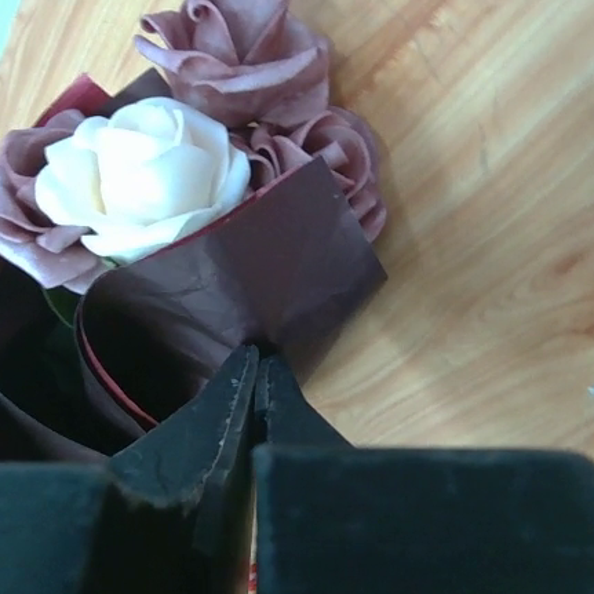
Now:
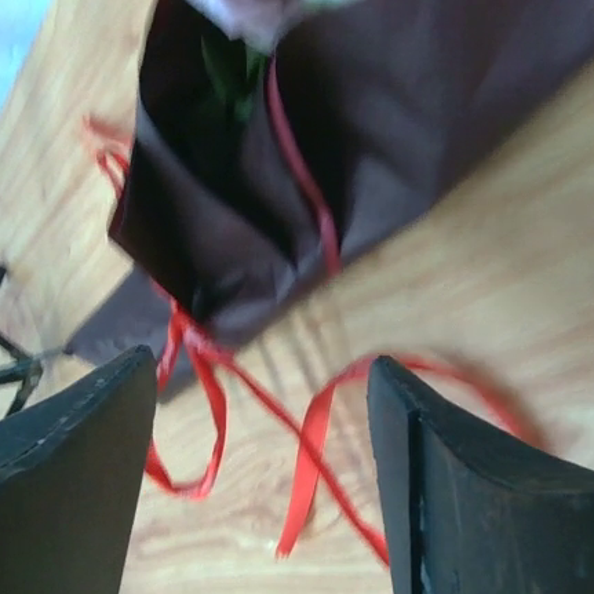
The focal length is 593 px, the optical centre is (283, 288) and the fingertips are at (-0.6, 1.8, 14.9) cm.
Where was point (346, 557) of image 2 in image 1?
out of view
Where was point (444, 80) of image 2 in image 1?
[242, 319]
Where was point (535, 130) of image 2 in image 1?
[350, 345]
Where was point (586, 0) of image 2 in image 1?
[359, 240]
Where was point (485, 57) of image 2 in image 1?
[282, 293]
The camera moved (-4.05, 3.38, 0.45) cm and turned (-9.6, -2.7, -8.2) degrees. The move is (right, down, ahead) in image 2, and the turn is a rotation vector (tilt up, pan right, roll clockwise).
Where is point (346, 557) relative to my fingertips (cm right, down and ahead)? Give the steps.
Same point in image 1: out of view, so can't triangulate
Depth by eye ≈ 23.5 cm
Right of the camera = (x - centre x) × depth / focal length = (346 - 283) × 23.5 / 593 = 2.5 cm
Down from the camera = (y - centre y) × depth / focal length = (557 - 288) × 23.5 / 593 = 10.7 cm
Offset = (right, down, depth) - fingertips = (2.5, 10.7, 23.5) - (-0.6, 1.8, 14.9) = (3.1, 8.9, 8.6) cm
If I closed now, would that point be between the fingertips? no
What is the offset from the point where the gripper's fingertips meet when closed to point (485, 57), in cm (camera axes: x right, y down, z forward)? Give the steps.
Same point in image 1: (282, 293)
Lens distortion: small
Without the rotation = (282, 293) rotated by (9.6, 2.7, 8.2) degrees = (317, 195)
Shift in x = 317 - 485 = -168 px
Pixels from centre = 317 - 283 = 34 px
Depth = (focal length × move right - pixels from centre × move ahead) / shift = (593 × (-4.05) - 34 × 0.45) / (-168) = (-2401.65 - 15.3) / (-168) = -2416.95 / (-168) = 14.4 cm
Right of the camera = (x - centre x) × depth / focal length = (485 - 283) × 14.4 / 593 = 4.9 cm
Down from the camera = (y - centre y) × depth / focal length = (57 - 288) × 14.4 / 593 = -5.6 cm
Offset = (right, down, depth) - fingertips = (4.9, -5.6, 14.4) - (-0.6, 1.8, 14.9) = (5.5, -7.4, -0.5) cm
If I closed now, would that point be between the fingertips? no
